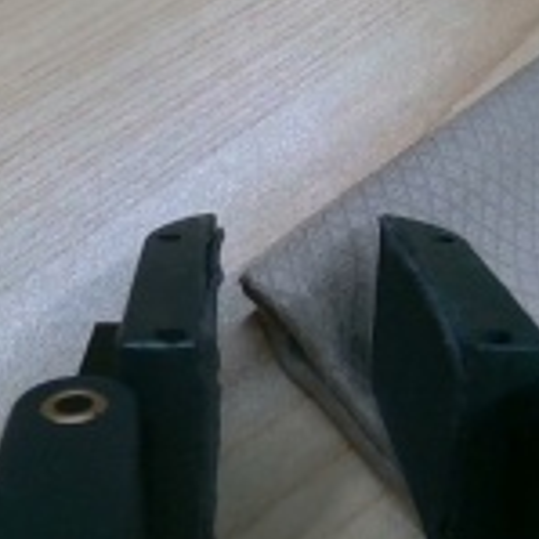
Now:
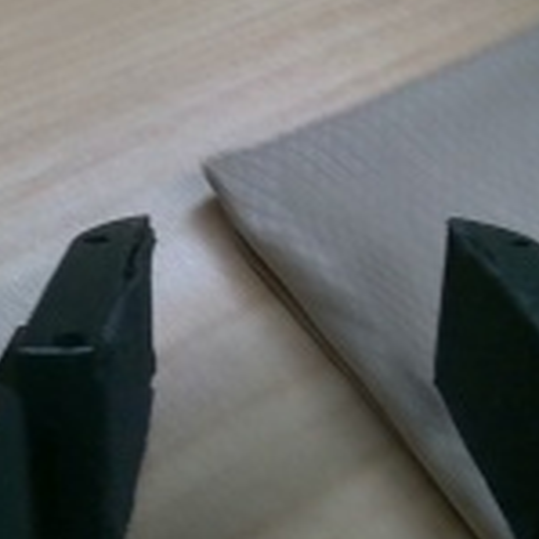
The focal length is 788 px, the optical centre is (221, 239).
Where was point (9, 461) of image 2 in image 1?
on the gripper
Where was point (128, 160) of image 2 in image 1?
out of view
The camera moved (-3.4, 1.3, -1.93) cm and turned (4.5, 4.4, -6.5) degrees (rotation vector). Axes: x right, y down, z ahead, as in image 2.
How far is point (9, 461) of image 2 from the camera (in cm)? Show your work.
Match in image 1: it moves with the camera, so can't triangulate
Depth by eye ≈ 6.2 cm
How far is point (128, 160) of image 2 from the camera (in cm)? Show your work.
Match in image 1: out of view, so can't triangulate
Depth by eye ≈ 13.4 cm
